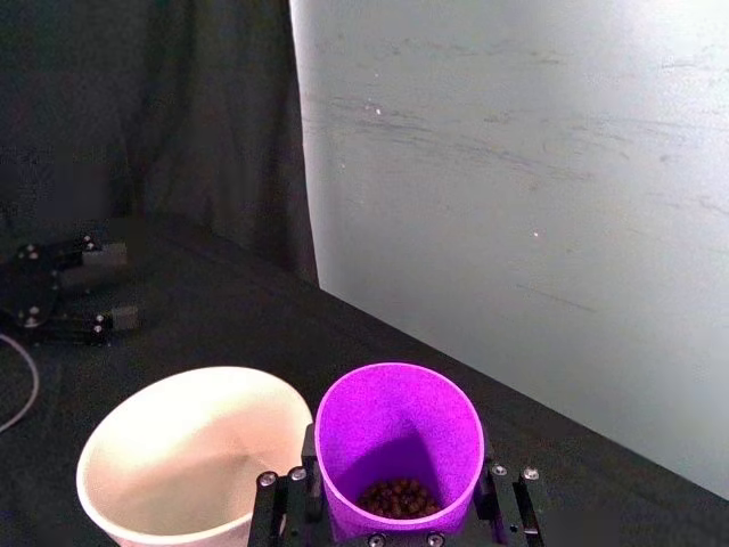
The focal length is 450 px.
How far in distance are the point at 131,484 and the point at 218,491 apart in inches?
2.26

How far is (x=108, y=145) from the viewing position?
30.65 inches

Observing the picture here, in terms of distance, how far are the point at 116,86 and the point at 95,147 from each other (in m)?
0.112

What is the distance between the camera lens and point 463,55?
66.9 cm

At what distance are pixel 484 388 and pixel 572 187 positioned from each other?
34.7 cm

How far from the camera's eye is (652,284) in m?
0.591

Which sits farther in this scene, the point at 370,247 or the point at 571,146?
the point at 370,247

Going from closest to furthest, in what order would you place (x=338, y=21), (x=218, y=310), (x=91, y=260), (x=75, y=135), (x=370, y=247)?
(x=91, y=260) < (x=218, y=310) < (x=75, y=135) < (x=338, y=21) < (x=370, y=247)

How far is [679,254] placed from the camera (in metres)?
0.559

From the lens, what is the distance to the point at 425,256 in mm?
838

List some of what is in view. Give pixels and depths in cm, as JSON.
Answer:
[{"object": "cup", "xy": [399, 445], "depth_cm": 16.8}]

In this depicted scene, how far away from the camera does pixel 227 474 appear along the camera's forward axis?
32.6 cm

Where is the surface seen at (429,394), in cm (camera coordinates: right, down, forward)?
(2.3, 4.2, 15.7)

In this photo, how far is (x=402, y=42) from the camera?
73.2 centimetres

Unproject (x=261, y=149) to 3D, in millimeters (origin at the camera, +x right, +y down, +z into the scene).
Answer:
(-198, -241, 866)

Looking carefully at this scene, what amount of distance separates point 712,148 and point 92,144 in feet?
2.973

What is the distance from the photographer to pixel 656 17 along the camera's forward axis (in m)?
0.502
